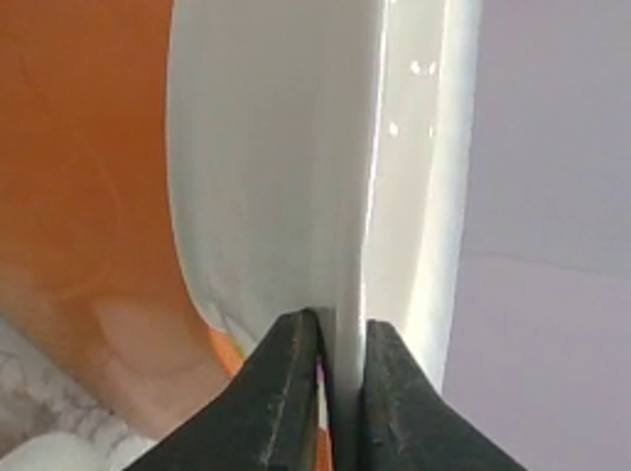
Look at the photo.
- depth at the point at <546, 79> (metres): 0.712
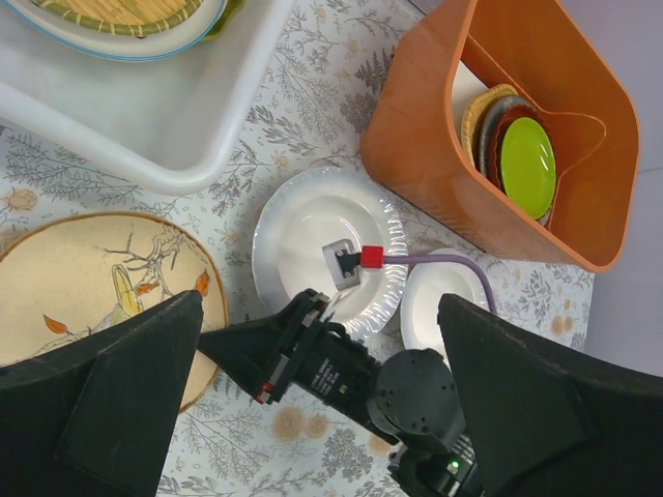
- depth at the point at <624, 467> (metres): 0.061
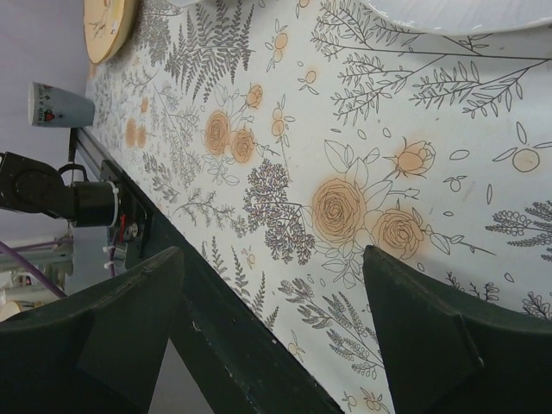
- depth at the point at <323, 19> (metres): 0.209
